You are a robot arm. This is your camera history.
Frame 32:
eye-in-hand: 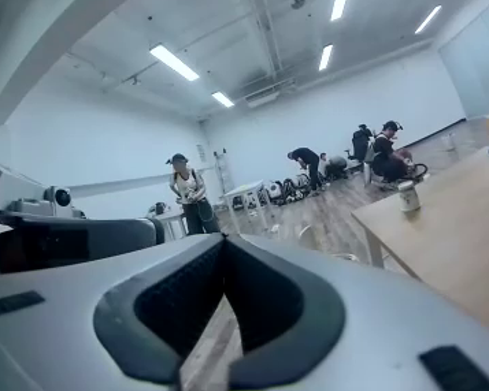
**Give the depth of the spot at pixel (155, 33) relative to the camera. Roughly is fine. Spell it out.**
two hundred twenty centimetres

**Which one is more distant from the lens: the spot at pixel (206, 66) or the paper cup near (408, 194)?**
the spot at pixel (206, 66)

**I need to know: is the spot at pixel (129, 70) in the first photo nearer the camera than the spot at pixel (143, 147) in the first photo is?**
yes

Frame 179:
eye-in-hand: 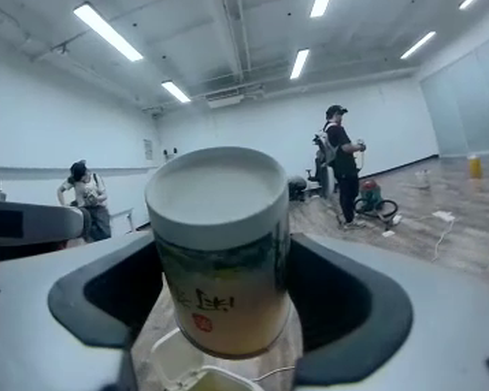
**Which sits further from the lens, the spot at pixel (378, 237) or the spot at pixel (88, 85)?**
the spot at pixel (88, 85)

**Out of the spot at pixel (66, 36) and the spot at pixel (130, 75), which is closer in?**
the spot at pixel (66, 36)

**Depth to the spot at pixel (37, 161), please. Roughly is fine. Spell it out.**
two hundred four centimetres

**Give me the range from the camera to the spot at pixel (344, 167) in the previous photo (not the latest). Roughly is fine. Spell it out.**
five hundred thirty centimetres

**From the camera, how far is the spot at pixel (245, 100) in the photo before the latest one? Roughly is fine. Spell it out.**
five hundred sixty-nine centimetres

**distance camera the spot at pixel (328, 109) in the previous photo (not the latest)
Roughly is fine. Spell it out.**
five hundred forty-seven centimetres

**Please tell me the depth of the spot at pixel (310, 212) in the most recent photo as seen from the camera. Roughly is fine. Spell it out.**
three hundred ninety-one centimetres

